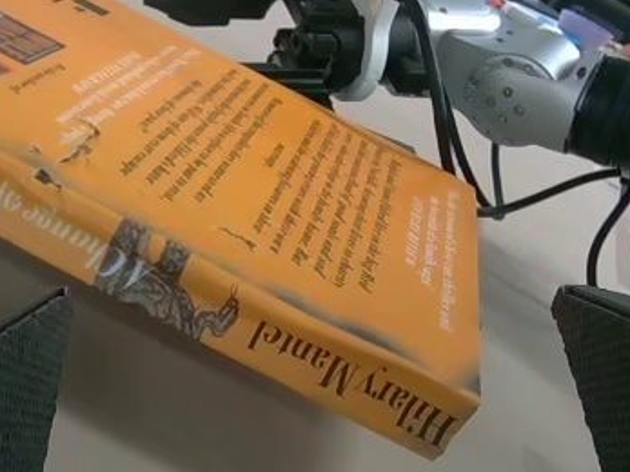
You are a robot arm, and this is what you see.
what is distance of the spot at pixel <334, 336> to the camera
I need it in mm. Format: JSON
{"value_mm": 189}

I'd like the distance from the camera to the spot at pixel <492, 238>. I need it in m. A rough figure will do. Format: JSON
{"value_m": 0.46}

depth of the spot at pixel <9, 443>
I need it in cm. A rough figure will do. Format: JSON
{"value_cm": 8}

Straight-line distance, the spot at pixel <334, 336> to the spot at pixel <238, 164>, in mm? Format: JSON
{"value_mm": 82}

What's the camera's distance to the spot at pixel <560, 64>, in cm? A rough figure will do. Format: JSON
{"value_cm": 39}

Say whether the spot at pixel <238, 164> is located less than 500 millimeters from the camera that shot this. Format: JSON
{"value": true}

